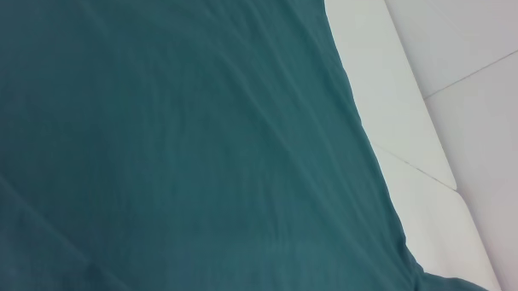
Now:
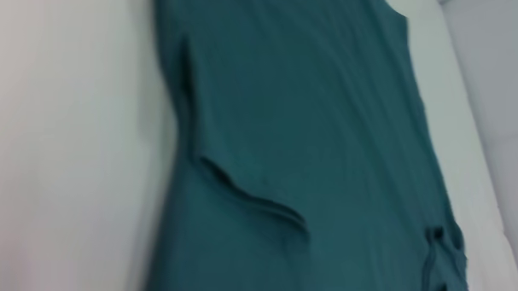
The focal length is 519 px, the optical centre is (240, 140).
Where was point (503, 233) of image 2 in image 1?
[459, 191]
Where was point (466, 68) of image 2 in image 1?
[400, 18]
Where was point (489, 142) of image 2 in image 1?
[433, 95]
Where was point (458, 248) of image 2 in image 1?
[400, 240]
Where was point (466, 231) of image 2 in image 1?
[412, 209]
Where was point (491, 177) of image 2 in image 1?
[439, 133]
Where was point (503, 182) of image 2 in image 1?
[452, 136]
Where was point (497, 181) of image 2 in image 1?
[446, 135]
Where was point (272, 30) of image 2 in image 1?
[115, 42]
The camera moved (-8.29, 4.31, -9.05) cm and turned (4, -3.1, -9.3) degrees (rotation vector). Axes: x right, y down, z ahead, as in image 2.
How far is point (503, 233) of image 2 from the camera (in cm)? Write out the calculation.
In image 1: (459, 191)
Lens distortion: small
With the camera's turn undone = (459, 191) rotated by (-4, 3.1, 9.3) degrees = (481, 268)
Disparity in y = 268 − 233 = 35 px
Pixels from centre = 268 − 140 = 128 px
Depth = (focal length × move down − pixels from centre × move ahead) ÷ disparity = (519 × 4.31 − 128 × (-9.05)) ÷ 35 = (2236.89 − (-1158.4)) ÷ 35 = 3395.29 ÷ 35 = 97.0 cm
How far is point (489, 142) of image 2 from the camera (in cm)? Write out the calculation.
In image 1: (433, 95)
Lens distortion: small
With the camera's turn undone = (433, 95) rotated by (-4, 3.1, 9.3) degrees = (467, 165)
Disparity in y = 165 − 142 = 23 px
Pixels from centre = 165 − 140 = 25 px
Depth = (focal length × move down − pixels from centre × move ahead) ÷ disparity = (519 × 4.31 − 25 × (-9.05)) ÷ 23 = (2236.89 − (-226.25)) ÷ 23 = 2463.14 ÷ 23 = 107.1 cm
